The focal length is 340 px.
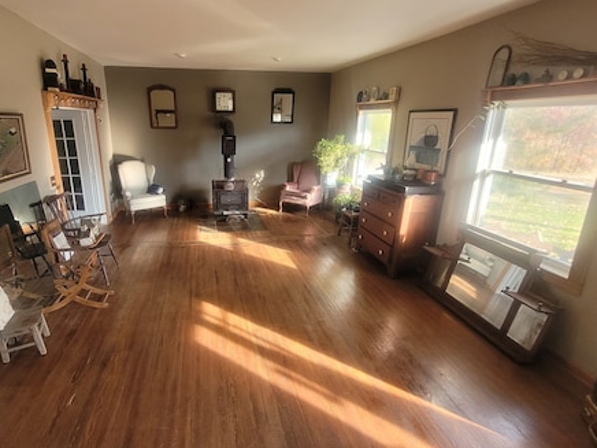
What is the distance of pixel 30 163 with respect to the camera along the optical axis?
287cm

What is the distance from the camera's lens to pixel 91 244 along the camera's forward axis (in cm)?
348

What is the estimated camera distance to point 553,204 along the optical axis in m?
2.72

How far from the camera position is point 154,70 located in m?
5.63

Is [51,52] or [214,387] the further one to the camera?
[51,52]

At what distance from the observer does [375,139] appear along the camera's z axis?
5271 millimetres

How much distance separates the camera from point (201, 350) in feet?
8.16

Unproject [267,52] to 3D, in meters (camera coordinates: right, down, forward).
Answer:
(-0.44, -2.23, 4.49)

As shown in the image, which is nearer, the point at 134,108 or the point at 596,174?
the point at 596,174

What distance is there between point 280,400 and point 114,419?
3.15 feet

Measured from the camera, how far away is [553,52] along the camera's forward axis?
8.51 ft

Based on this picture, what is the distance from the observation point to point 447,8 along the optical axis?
283cm

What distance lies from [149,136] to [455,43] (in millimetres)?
4797

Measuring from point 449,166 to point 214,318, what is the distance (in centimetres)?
276

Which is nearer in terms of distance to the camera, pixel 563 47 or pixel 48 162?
pixel 563 47

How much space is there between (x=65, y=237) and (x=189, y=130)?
3408mm

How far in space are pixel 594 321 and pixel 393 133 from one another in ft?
9.51

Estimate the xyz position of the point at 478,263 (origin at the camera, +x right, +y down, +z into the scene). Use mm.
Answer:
(1543, 352, 3218)

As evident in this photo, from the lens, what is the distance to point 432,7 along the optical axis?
9.14 feet

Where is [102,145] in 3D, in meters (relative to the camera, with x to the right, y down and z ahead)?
(-3.07, -1.21, 5.03)

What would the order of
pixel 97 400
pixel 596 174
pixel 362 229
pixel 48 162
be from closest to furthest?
pixel 97 400 → pixel 596 174 → pixel 48 162 → pixel 362 229

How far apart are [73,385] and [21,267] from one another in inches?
48.1

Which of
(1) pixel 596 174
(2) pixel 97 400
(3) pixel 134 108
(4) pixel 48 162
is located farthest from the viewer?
(3) pixel 134 108
